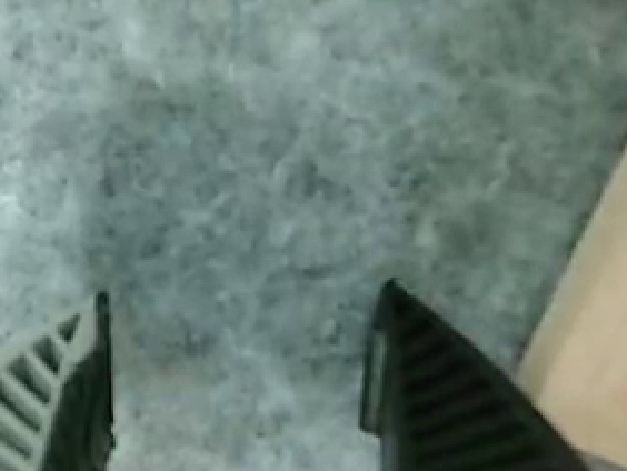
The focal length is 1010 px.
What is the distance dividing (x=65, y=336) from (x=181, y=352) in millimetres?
15

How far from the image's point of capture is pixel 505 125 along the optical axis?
112mm

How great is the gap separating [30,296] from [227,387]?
2.5 centimetres

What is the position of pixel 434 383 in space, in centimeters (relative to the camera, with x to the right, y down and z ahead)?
(1.2, 1.5, 10.3)

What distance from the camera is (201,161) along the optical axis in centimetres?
11.0

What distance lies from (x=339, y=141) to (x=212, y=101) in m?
0.015

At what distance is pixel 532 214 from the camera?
0.115m

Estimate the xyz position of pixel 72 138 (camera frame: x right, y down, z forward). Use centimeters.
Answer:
(-2.7, -1.1, 10.9)

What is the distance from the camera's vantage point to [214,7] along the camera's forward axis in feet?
0.348

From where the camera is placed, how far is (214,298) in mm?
115

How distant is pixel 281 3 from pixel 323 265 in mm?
30

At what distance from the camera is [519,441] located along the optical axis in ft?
0.312

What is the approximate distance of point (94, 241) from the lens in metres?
0.112

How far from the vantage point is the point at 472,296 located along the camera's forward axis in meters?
0.117

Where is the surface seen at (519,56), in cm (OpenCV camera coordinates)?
(2.2, -1.9, 11.0)

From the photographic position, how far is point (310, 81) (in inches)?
4.29

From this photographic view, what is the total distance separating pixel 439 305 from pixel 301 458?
24 millimetres
